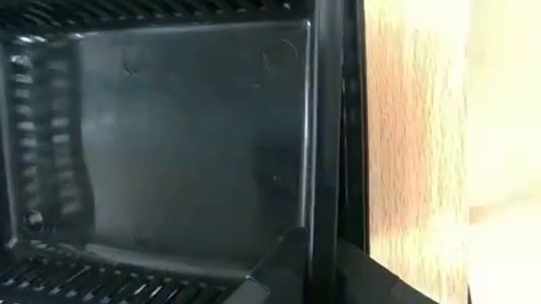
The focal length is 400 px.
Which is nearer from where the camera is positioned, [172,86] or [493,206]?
[172,86]

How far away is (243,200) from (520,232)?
7.86 inches

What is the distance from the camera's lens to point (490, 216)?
27.9 cm

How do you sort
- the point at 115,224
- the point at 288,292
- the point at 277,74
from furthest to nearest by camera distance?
the point at 115,224, the point at 277,74, the point at 288,292

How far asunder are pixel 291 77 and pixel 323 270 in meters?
0.146

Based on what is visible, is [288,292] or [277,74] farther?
[277,74]

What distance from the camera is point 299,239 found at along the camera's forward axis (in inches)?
3.73

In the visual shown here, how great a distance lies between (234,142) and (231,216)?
1.65 inches

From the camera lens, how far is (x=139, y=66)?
0.241 m

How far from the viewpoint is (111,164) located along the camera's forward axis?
251 millimetres

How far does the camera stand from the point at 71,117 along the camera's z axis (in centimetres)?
25.9

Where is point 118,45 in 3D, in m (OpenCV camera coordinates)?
(-0.092, -0.064, 0.245)

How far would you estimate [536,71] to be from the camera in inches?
10.14

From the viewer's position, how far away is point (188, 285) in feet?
0.723

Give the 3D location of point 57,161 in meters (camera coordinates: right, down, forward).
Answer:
(-0.142, 0.006, 0.264)

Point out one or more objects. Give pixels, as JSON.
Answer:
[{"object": "black basket", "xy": [323, 196]}]

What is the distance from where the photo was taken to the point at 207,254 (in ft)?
0.755

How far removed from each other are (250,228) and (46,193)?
0.491ft
